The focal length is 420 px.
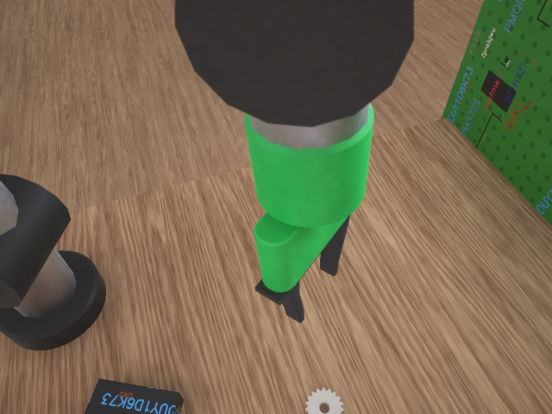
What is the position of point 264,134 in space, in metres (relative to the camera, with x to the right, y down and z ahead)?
(-0.006, -0.038, 0.223)

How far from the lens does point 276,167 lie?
0.230 m

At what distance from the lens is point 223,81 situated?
0.583 ft

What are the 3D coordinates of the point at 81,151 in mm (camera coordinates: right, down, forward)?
(-826, -236, 1777)

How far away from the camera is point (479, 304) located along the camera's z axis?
0.506 meters

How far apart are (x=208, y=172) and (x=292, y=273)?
143.8 cm

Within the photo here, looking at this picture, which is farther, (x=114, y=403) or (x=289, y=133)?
(x=114, y=403)

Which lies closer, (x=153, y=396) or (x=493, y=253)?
(x=153, y=396)

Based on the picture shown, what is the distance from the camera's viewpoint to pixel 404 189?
2.061 feet

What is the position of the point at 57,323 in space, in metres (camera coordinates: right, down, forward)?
(-0.240, 0.128, 0.460)

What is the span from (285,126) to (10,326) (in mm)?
423

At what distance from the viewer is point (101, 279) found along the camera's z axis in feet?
1.682

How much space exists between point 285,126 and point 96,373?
1.284 ft

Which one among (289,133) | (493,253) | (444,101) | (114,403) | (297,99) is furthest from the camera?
(444,101)

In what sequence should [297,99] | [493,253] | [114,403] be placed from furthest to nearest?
[493,253] > [114,403] > [297,99]

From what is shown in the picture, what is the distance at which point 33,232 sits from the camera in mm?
394

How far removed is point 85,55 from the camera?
2268mm

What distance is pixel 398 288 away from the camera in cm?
52.2

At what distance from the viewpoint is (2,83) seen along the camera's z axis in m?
2.109

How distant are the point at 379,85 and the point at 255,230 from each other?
0.421 ft

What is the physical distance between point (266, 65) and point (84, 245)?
488mm

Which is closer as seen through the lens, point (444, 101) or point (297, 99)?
point (297, 99)

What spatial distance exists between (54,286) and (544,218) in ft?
2.085
